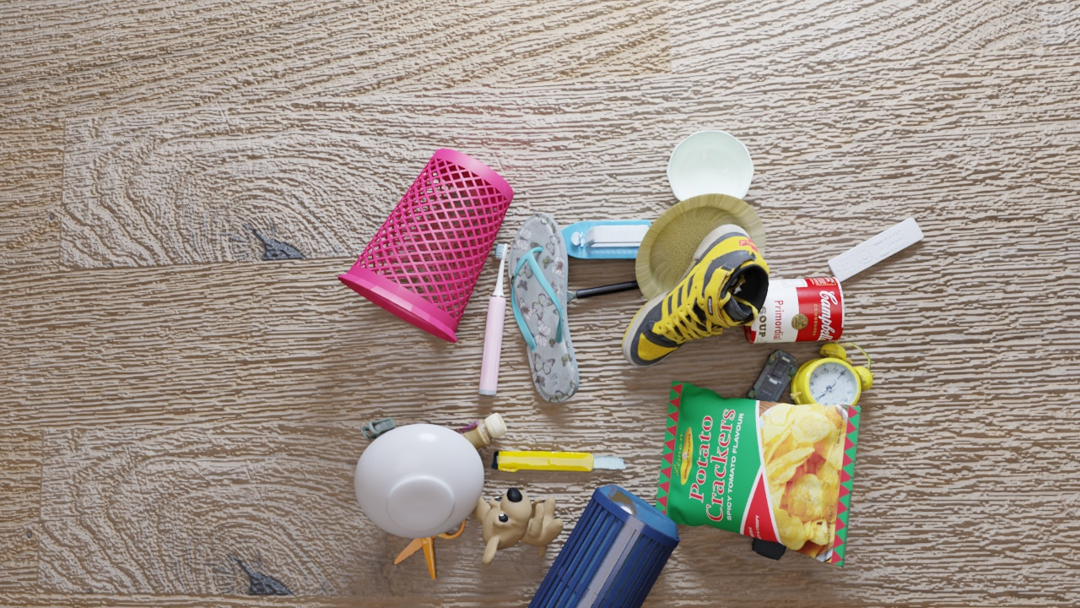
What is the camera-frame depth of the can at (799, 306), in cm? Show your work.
Edges: (744, 328), (842, 324)
Real span across the view ≈ 13.3 cm
Apparent span = √((842 - 744)² + (328 - 324)²) = 98 px
Focal length ≈ 770 px
Distance from the camera = focal length · real span / apparent span = 770 · 13.3 / 98 = 104.5 cm
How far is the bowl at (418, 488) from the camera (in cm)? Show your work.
Edges: (354, 481), (484, 481)
Real span across the view ≈ 17.5 cm
Apparent span = 484 - 354 = 130 px
Distance from the camera = focal length · real span / apparent span = 770 · 17.5 / 130 = 103.7 cm
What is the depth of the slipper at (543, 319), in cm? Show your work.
Edges: (533, 214), (550, 401)
Real span across the view ≈ 26.5 cm
Apparent span = √((550 - 533)² + (401 - 214)²) = 188 px
Distance from the camera = focal length · real span / apparent span = 770 · 26.5 / 188 = 108.5 cm
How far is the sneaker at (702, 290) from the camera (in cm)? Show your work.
Edges: (748, 234), (633, 363)
Real span across the view ≈ 22.7 cm
Apparent span = √((748 - 633)² + (363 - 234)²) = 173 px
Distance from the camera = focal length · real span / apparent span = 770 · 22.7 / 173 = 101.0 cm
